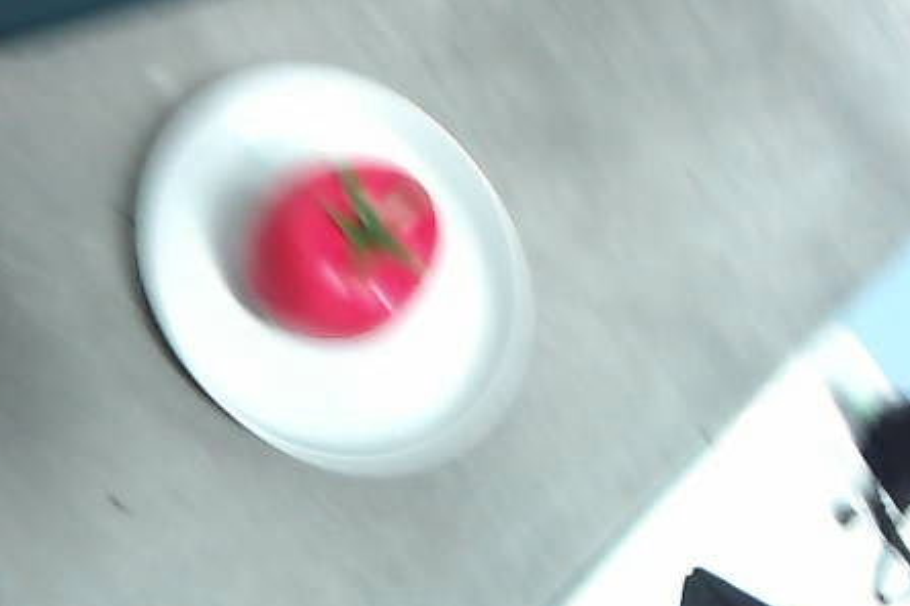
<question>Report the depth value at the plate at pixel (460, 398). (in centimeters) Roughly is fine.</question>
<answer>Around 43 centimeters</answer>
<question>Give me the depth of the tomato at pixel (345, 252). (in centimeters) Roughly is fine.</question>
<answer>Around 36 centimeters</answer>
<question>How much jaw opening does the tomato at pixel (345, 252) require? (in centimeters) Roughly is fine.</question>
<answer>Around 8 centimeters</answer>
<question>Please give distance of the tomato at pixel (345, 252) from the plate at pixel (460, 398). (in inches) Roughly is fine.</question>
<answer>Around 4 inches</answer>
